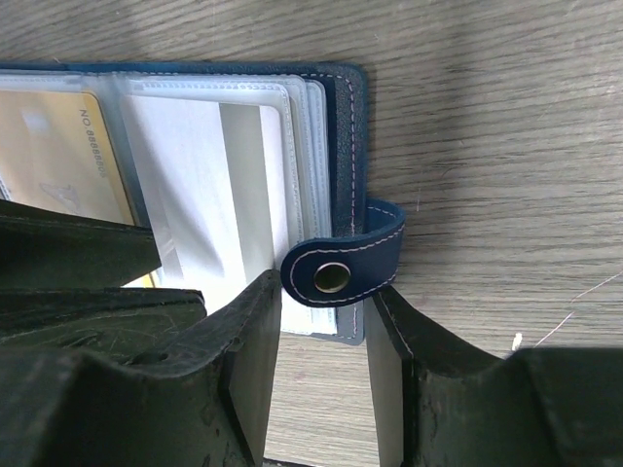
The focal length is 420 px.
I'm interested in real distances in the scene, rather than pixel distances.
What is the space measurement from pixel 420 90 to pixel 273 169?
48 mm

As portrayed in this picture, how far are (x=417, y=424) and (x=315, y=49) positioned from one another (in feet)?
0.323

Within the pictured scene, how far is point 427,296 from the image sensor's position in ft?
0.474

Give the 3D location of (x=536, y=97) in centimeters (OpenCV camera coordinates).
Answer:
(5.7, -3.4, 10.4)

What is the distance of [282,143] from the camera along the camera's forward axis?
0.409ft

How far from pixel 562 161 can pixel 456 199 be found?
0.030m

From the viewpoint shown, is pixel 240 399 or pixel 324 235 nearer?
pixel 240 399

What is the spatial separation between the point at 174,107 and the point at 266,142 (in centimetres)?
3.1

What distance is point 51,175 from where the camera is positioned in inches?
6.45

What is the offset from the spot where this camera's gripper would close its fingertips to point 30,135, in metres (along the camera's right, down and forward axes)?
(-0.106, -0.053, 0.008)

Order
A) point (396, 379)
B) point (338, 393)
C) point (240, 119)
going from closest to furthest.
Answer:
point (396, 379) < point (240, 119) < point (338, 393)

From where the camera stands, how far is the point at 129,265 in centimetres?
16.1

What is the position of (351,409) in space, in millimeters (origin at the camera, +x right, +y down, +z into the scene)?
(18, 79, 189)

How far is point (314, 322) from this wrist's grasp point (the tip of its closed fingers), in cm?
2.1

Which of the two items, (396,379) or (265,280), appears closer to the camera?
(396,379)

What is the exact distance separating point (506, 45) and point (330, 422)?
0.568 ft

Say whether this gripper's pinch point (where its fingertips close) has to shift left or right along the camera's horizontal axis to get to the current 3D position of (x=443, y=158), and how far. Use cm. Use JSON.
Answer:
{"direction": "right", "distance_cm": 3.4}

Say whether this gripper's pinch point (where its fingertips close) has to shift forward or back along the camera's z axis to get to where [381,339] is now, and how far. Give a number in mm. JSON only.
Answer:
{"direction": "back", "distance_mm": 51}

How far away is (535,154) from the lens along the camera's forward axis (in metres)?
0.110

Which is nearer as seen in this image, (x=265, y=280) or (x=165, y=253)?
(x=265, y=280)

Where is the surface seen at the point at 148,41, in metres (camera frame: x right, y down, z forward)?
(-0.051, -0.060, 0.134)

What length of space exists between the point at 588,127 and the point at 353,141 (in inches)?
2.39

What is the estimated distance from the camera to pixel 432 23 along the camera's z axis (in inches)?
4.09

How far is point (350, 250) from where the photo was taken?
0.116m

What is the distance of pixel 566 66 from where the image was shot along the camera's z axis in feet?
0.323

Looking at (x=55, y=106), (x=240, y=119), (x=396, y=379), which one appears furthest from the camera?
(x=55, y=106)

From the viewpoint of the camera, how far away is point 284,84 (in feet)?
0.384
